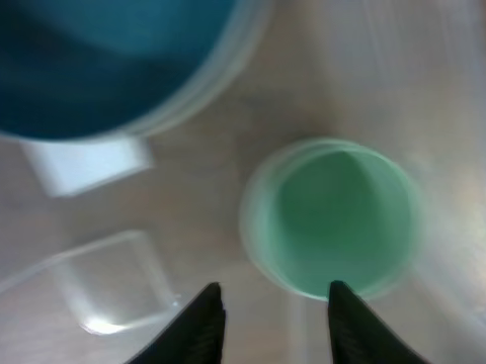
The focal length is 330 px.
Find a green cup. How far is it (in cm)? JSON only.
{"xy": [329, 216], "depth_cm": 24.5}
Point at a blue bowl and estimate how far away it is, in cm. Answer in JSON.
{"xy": [70, 65], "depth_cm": 19.5}
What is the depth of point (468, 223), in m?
0.250
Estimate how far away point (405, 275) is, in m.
0.259
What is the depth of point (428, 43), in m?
0.219
